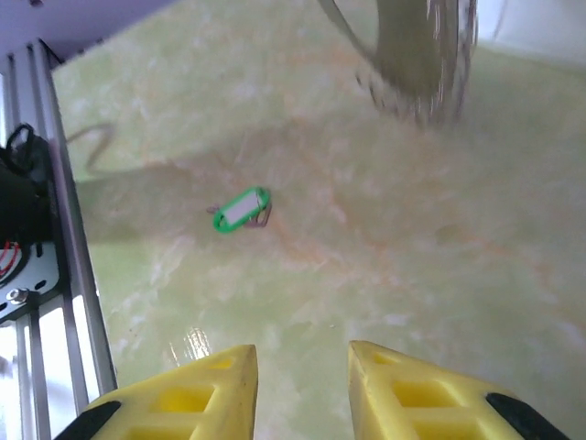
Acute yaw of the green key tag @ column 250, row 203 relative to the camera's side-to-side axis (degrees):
31
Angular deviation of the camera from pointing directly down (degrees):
31
